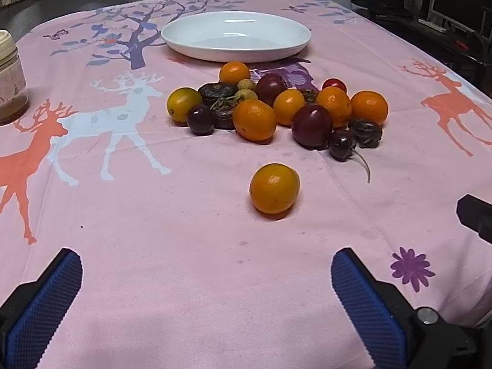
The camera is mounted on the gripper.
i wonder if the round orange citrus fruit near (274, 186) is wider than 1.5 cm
Yes
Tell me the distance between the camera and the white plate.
52.5 cm
